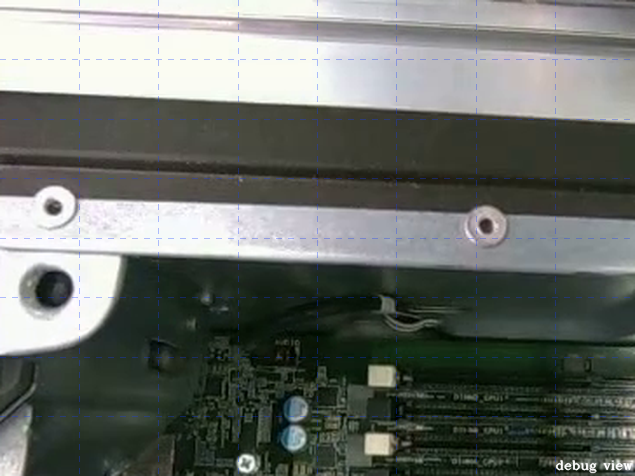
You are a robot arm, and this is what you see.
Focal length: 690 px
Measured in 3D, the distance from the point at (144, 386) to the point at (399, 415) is 10 centimeters.
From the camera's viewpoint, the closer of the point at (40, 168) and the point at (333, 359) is the point at (40, 168).
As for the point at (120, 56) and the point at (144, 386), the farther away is the point at (120, 56).
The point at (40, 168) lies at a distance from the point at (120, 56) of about 20 centimeters.
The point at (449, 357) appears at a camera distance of 22 centimeters.
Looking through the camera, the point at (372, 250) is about 8 centimeters away.
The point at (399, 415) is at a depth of 22 centimeters.
